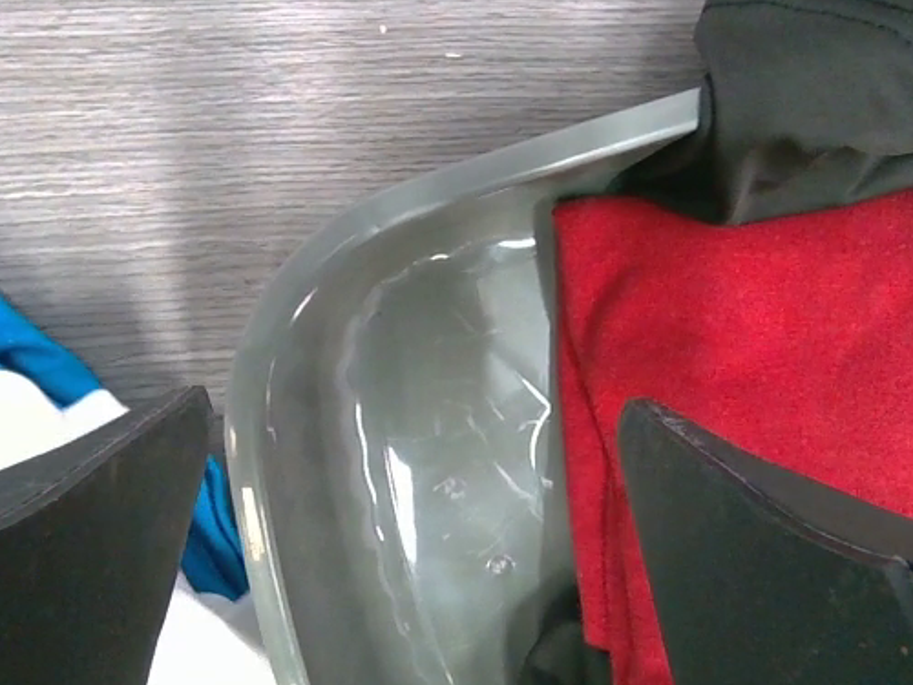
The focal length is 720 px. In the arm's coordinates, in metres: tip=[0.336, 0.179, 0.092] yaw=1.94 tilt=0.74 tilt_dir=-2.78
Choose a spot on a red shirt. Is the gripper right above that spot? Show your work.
Red shirt: pixel (751, 329)
Where the gripper would land: (411, 356)
Offset right in the picture ≈ 0.098 m
Offset up in the picture ≈ 0.012 m
Picture right, in the arm's axes = (cos(yaw), sin(yaw)) = (cos(1.94), sin(1.94)) = (-0.361, 0.933)
Picture up, in the arm's axes = (-sin(yaw), cos(yaw)) = (-0.933, -0.361)
Move = offset right × picture right + offset up × picture up = 0.098 × (-0.361, 0.933) + 0.012 × (-0.933, -0.361) = (-0.047, 0.087) m
Target = tip + move = (0.336, 0.179) + (-0.047, 0.087) = (0.289, 0.266) m
Distance to move = √((-0.047)² + 0.087²) = 0.099 m
Lined up (within 0.02 m)? 0.099 ≥ 0.02, so no
